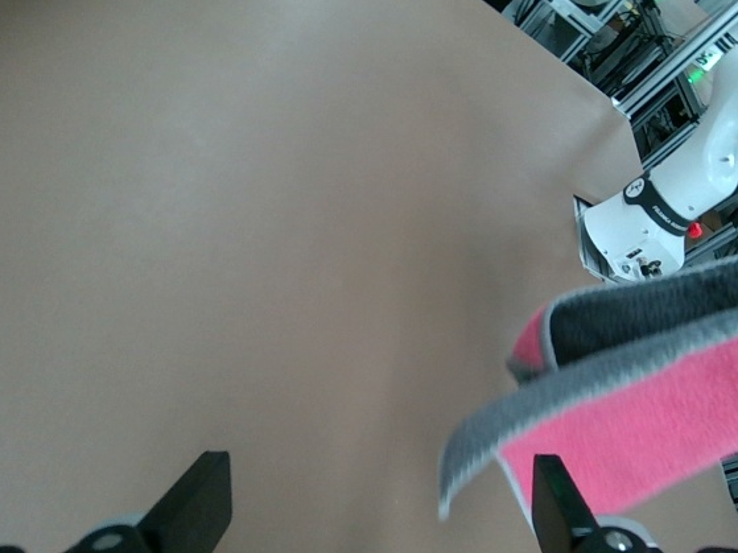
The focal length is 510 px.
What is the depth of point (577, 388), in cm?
21.4
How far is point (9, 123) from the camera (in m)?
0.45
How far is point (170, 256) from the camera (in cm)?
47.0
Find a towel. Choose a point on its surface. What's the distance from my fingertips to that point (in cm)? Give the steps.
Where the fingertips would meet: at (383, 464), depth ≈ 16.4 cm
Towel: at (651, 380), depth ≈ 22.0 cm
Forward = object depth − fingertip depth = 22.0 − 16.4 = 5.6 cm
Right of the fingertips ≈ 11.2 cm
Down from the fingertips ≈ -1.5 cm
Total distance = √(forward² + right² + down²) = √(5.6² + 11.2² + (-1.5)²) = 12.6 cm
